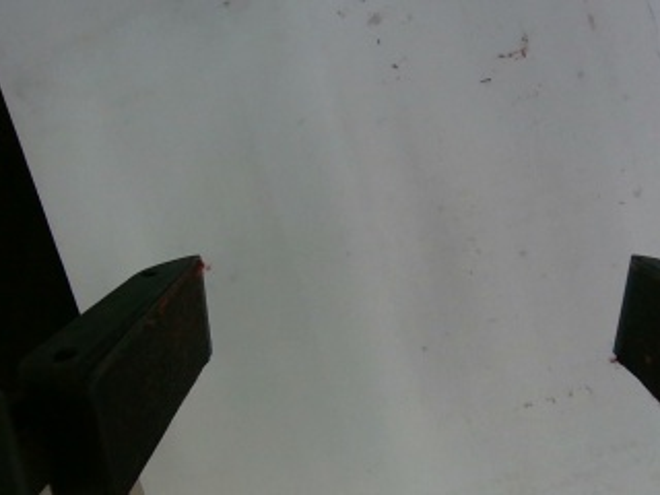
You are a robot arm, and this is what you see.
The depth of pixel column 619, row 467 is 25.2 centimetres.
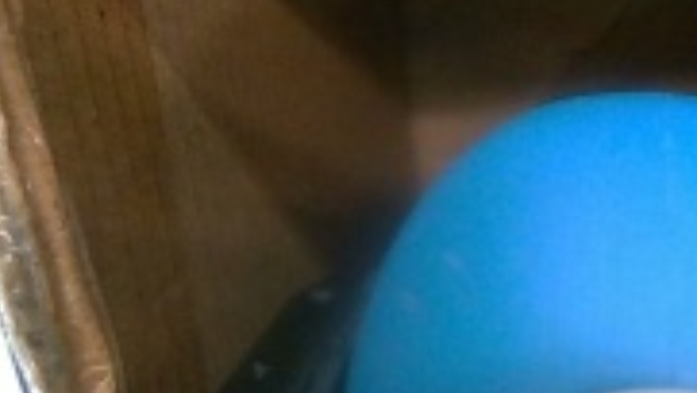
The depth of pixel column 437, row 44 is 24.6 centimetres.
